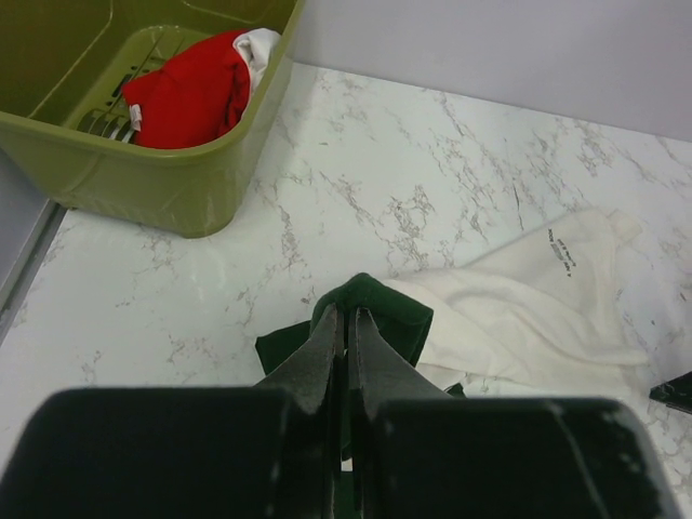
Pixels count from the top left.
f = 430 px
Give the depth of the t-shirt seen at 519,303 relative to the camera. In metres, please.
0.541 metres
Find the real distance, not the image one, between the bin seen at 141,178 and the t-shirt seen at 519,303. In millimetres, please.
455 millimetres
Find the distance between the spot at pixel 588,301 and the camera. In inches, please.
22.2 inches
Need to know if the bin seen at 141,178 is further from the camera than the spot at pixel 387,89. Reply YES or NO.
NO
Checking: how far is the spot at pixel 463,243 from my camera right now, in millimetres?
574 millimetres
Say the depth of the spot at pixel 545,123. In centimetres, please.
73.7 centimetres
